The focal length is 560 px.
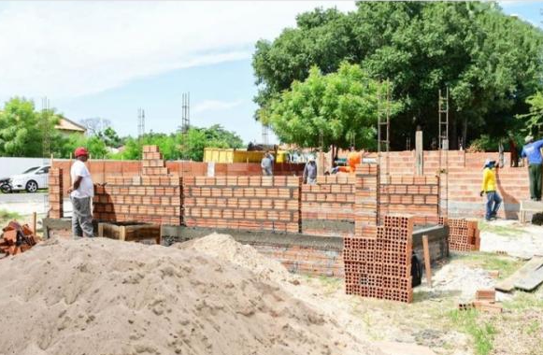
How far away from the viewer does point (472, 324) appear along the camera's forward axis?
5140mm

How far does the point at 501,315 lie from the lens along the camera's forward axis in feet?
17.9

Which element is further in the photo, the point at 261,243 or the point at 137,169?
the point at 137,169

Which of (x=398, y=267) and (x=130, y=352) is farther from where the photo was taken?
(x=398, y=267)

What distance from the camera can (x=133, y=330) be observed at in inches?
129

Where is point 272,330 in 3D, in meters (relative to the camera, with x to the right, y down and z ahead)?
(0.01, 1.06, 3.86)

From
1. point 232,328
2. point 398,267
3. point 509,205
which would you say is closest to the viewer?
point 232,328

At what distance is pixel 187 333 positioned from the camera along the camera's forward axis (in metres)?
3.43

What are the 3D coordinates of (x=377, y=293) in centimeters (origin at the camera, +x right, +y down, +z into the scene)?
(118, 130, 622)

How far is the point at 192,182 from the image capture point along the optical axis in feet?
27.0

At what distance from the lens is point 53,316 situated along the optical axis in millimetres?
3576

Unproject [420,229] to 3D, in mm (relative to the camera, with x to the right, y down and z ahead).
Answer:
(2039, 712, 7616)

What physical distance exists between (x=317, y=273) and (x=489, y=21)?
3116 cm

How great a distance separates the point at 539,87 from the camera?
105 ft

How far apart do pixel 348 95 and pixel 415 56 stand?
5.27 meters

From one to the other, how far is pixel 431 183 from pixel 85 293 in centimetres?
537

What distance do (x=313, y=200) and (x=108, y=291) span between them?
411cm

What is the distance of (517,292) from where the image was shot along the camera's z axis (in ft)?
21.0

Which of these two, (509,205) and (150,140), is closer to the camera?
(509,205)

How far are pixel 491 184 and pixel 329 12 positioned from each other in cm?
2003

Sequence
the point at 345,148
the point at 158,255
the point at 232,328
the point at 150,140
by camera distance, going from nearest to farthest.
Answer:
the point at 232,328, the point at 158,255, the point at 345,148, the point at 150,140

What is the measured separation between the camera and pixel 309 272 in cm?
710

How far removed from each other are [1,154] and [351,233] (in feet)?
107
